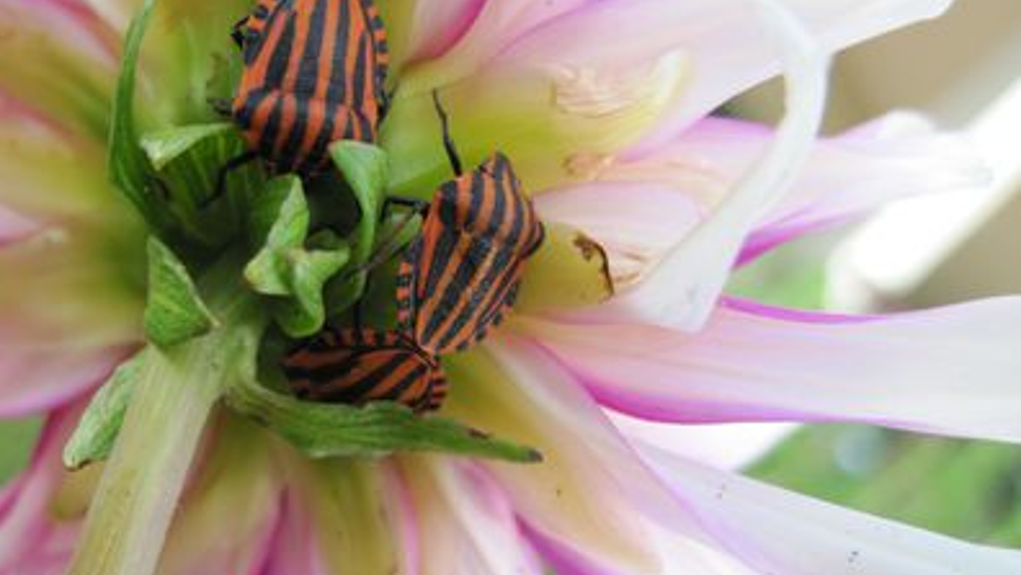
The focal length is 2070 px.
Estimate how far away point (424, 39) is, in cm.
11.7
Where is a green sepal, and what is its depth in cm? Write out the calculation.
Pixel: (357, 424)
Edges: (225, 393), (540, 460)
Size in pixels = sqrt((540 - 225)**2 + (460 - 393)**2) = 322 px
Real size ~ 1.6 cm
Depth = focal length * real size / size in pixels = 2070 * 1.6 / 322 = 10.3 cm
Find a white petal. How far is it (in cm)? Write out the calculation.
Pixel: (741, 207)
Edges: (661, 326), (821, 55)
Size in pixels = sqrt((821 - 661)**2 + (326 - 55)**2) = 315 px
Real size ~ 1.5 cm
Depth = focal length * real size / size in pixels = 2070 * 1.5 / 315 = 9.9 cm
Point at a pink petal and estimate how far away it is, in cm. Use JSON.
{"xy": [658, 545], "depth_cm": 12.1}
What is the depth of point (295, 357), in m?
0.11
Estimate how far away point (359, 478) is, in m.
0.12
